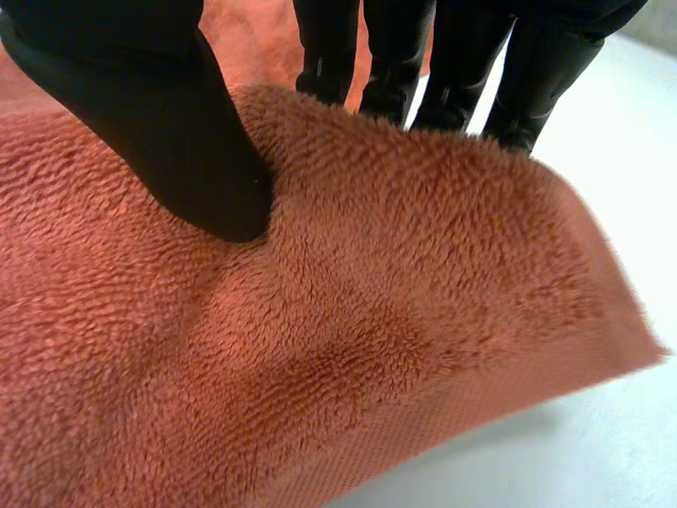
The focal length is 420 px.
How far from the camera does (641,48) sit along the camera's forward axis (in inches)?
20.89
